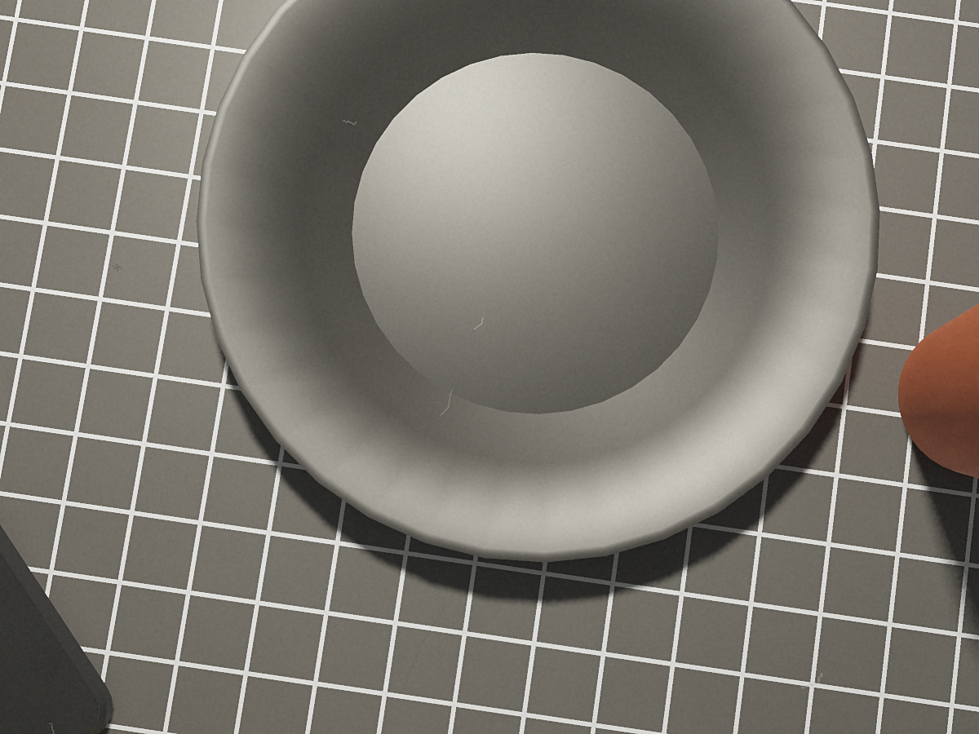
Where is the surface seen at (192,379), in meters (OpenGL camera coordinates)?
(-0.093, -0.004, -0.331)

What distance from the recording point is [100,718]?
31.4cm

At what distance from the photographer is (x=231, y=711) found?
1.056 feet

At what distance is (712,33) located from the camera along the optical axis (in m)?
0.326

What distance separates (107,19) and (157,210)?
66 millimetres

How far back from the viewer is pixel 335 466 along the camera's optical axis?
1.006 feet

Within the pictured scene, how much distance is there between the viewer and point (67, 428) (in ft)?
1.080

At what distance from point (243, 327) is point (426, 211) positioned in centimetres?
6.8

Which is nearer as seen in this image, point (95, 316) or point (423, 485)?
point (423, 485)

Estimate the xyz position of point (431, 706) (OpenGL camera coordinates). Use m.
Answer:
(-0.018, -0.104, -0.322)

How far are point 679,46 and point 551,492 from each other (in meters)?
0.144

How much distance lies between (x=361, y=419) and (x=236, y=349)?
0.042 meters

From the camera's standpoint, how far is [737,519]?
12.88 inches

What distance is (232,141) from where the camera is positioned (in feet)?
1.034

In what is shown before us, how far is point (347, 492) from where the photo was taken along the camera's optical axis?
11.98 inches
